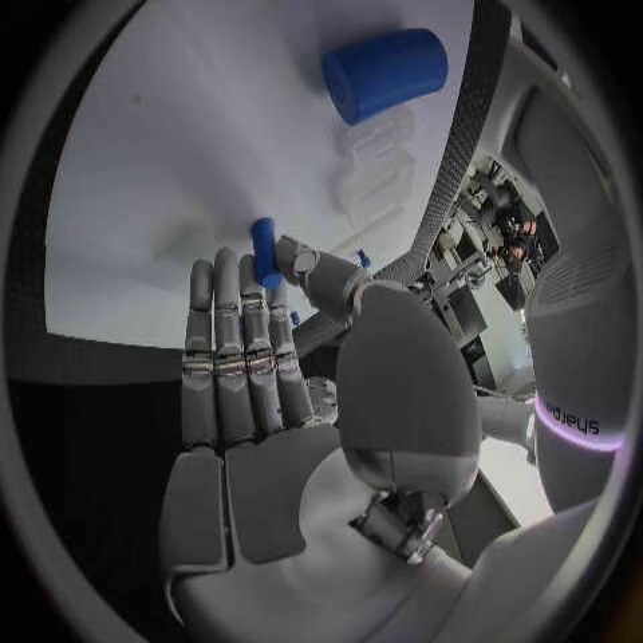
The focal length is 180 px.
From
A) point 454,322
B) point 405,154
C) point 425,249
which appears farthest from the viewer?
point 454,322

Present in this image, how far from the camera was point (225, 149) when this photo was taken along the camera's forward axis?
0.072m

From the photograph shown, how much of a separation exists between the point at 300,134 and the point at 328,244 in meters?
0.116

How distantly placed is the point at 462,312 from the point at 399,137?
1333 millimetres

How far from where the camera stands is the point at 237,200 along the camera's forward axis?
10.0 cm

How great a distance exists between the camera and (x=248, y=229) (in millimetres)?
124

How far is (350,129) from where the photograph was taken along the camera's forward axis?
0.094 meters

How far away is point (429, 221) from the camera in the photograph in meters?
0.272

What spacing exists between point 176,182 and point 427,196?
27.1 centimetres

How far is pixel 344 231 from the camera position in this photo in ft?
0.621

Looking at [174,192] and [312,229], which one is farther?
[312,229]

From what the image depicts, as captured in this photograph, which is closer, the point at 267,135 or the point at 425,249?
the point at 267,135

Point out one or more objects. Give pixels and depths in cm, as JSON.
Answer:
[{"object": "small blue peg", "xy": [261, 249], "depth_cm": 10.8}]

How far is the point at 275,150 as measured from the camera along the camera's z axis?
0.088 meters

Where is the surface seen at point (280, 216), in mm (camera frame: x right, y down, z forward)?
(-30, -65, 132)

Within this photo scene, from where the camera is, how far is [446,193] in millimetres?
216

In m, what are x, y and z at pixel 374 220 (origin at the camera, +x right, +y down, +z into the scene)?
(0.066, -0.093, 0.195)

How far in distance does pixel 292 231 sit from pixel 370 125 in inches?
3.71
